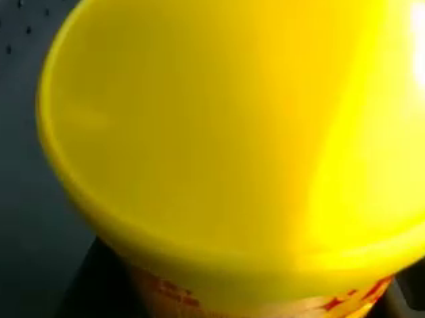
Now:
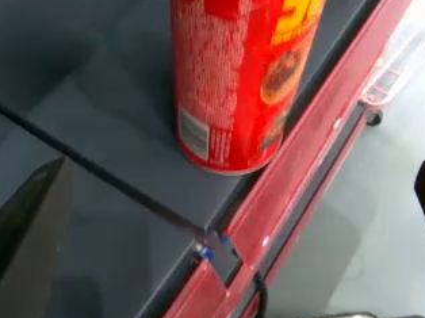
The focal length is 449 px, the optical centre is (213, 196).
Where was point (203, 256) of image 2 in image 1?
out of view
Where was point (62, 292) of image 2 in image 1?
out of view
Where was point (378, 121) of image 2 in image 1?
hidden
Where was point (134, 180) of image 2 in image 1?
out of view
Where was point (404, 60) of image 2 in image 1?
hidden
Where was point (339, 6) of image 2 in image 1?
hidden
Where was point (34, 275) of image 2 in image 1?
on the gripper
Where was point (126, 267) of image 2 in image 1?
out of view
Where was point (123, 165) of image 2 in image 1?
out of view
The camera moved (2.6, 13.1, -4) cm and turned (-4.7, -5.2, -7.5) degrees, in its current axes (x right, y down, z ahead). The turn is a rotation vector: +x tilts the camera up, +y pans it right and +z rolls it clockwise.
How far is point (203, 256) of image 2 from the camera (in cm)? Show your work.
Match in image 1: out of view, so can't triangulate
Estimated depth ≈ 25.1 cm
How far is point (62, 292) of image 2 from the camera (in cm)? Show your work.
Match in image 1: out of view, so can't triangulate
Estimated depth ≈ 23.5 cm
